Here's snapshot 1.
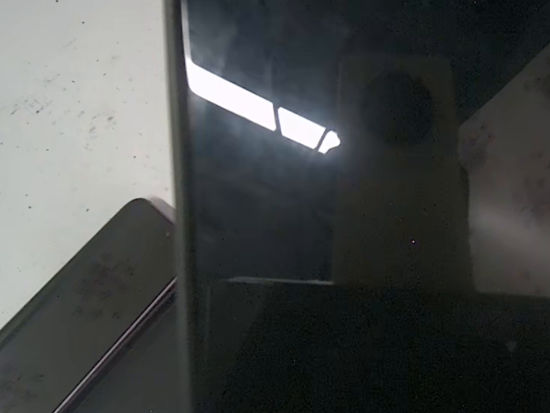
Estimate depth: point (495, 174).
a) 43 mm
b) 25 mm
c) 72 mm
c) 72 mm
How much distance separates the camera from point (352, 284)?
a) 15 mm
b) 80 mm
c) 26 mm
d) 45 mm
b) 80 mm
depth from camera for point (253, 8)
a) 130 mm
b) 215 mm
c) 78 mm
c) 78 mm
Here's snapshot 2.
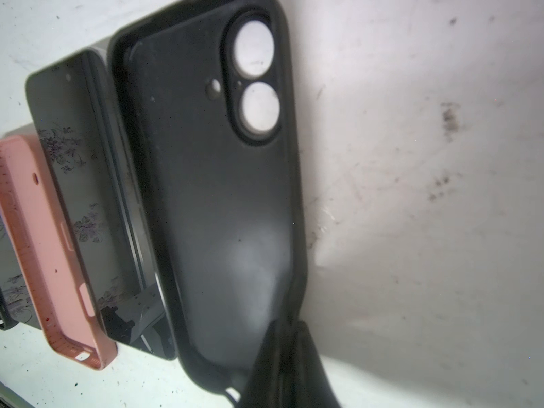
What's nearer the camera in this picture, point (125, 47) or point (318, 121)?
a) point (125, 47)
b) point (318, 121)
b) point (318, 121)
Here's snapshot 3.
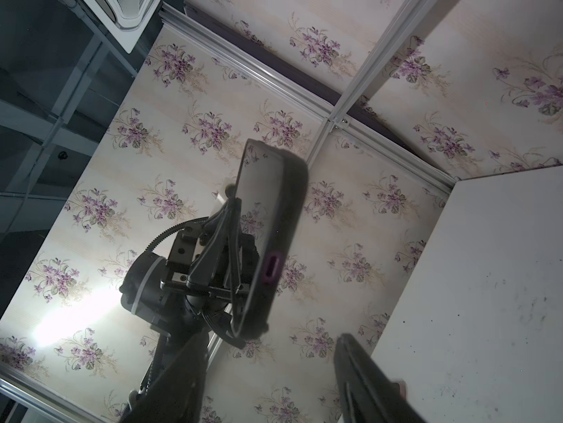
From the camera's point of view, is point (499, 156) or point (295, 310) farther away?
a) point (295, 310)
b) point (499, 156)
a) point (295, 310)
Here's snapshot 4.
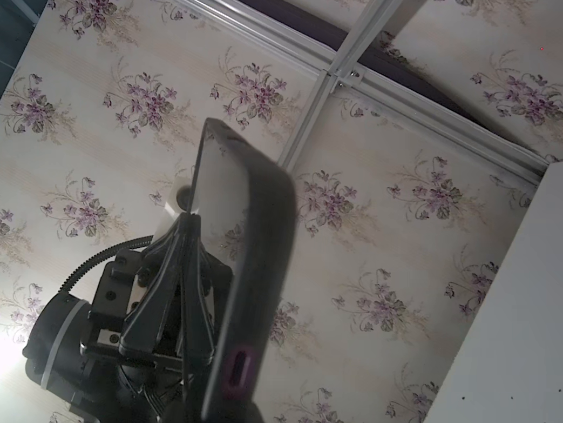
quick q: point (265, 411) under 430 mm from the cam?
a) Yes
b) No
b) No
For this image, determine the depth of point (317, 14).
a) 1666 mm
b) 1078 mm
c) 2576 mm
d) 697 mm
d) 697 mm
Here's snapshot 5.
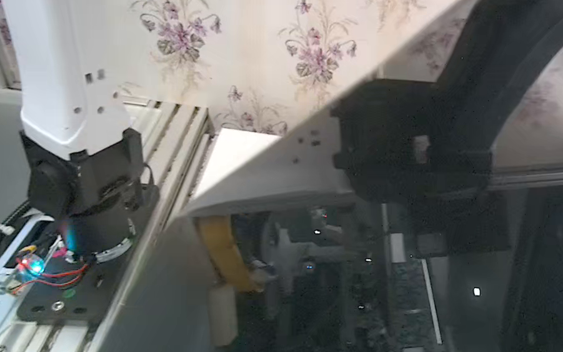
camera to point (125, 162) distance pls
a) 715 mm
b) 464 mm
b) 464 mm
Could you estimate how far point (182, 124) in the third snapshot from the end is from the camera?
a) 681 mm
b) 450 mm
a) 681 mm
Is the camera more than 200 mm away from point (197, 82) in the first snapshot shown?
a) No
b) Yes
a) No
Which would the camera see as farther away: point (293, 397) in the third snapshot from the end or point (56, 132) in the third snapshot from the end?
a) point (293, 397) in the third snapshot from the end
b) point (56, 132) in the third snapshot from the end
b) point (56, 132) in the third snapshot from the end
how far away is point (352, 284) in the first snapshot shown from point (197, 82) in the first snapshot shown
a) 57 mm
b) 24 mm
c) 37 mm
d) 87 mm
c) 37 mm
